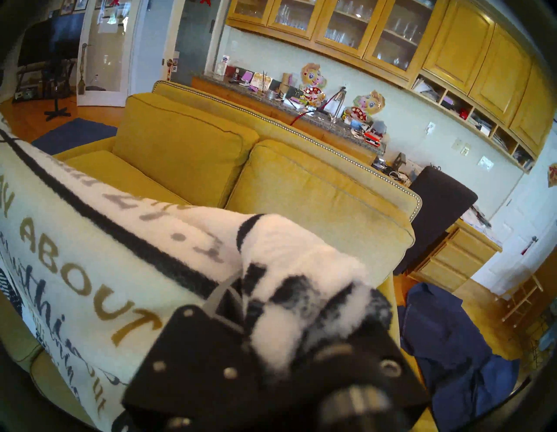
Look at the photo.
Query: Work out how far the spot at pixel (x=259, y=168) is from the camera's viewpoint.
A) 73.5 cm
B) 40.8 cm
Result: A)
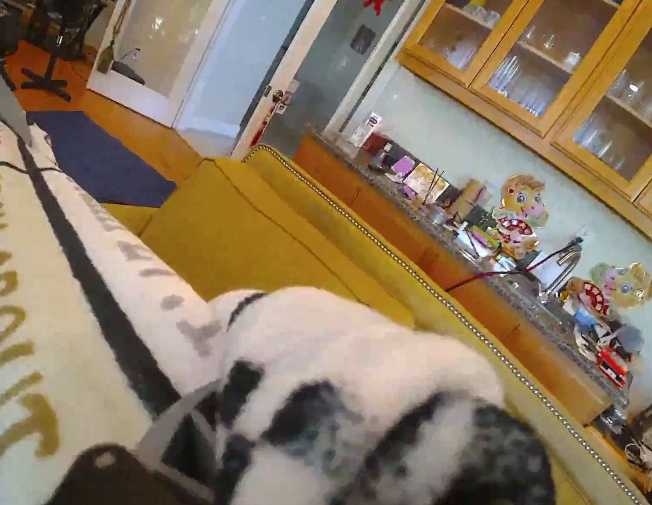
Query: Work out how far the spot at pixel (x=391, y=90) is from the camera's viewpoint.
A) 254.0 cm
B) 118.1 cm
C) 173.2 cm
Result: A)
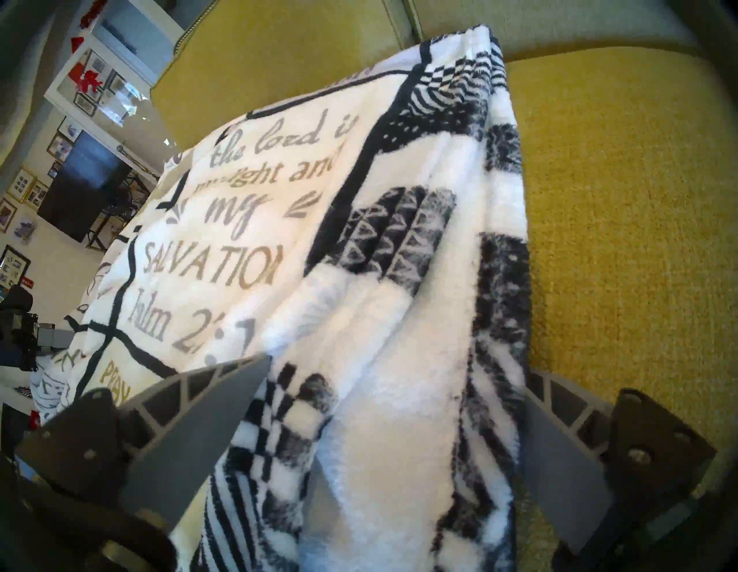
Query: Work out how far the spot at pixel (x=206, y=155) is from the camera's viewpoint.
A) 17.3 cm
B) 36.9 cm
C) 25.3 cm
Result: B)
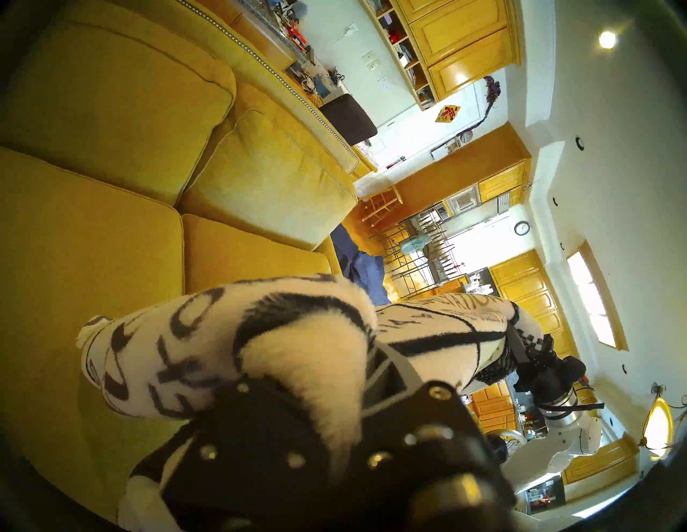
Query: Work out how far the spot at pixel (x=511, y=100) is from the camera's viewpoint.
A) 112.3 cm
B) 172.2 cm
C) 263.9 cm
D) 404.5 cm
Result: C)
